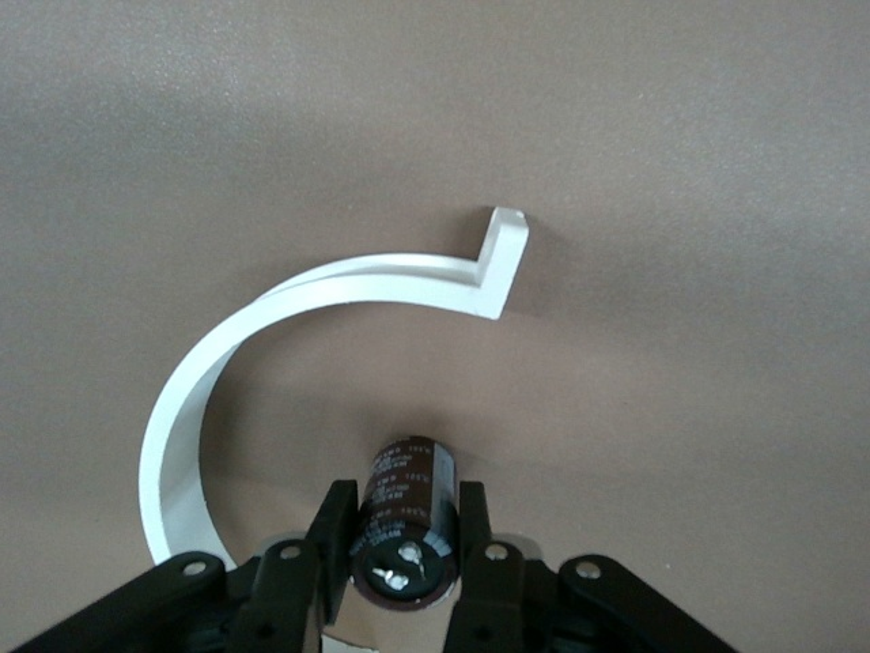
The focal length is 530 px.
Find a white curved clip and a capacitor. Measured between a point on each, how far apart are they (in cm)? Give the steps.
White curved clip: at (264, 312), depth ~ 13.7 cm
Capacitor: at (405, 510), depth ~ 13.8 cm
Difference in the image plane ~ 6.4 cm
Depth difference = 13.8 - 13.7 = 0.1 cm
Distance = sqrt(difference in the image plane**2 + depth difference**2) = sqrt(6.4**2 + 0.1**2) = 6.4 cm
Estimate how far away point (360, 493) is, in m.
0.180
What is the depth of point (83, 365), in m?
0.171
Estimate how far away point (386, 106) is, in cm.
14.4
